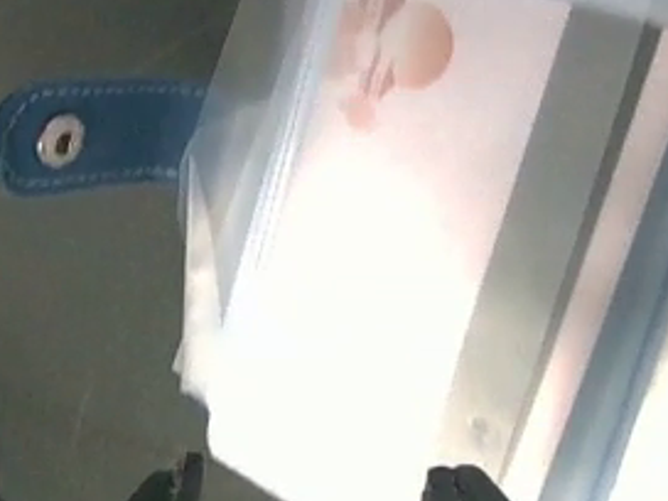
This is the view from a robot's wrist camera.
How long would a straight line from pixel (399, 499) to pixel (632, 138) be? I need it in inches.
Roughly 2.5 in.

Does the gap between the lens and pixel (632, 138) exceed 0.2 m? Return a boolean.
False

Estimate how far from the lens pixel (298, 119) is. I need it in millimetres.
Roughly 159 mm.

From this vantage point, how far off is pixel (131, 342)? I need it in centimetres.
Roughly 20.9 cm.

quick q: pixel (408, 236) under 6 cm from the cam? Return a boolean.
False

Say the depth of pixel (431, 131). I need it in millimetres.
Roughly 143 mm.

